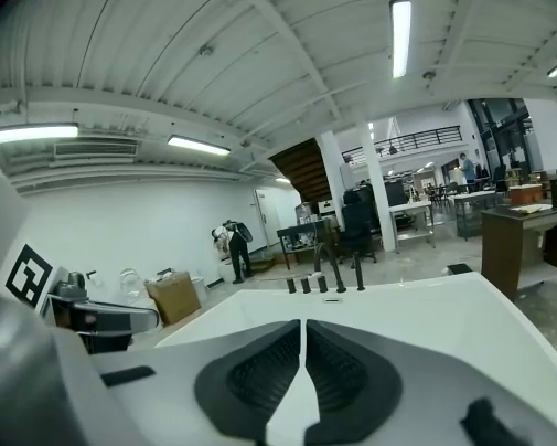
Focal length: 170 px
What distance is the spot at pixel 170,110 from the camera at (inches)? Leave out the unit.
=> 76.5
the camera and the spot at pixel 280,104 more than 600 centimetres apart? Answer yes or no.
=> No
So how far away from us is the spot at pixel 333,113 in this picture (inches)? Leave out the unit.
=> 107.7
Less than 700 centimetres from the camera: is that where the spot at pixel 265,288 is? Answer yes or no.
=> Yes
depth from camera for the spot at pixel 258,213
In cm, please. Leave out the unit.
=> 565.2
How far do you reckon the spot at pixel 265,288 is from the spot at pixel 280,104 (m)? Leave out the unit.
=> 3.148
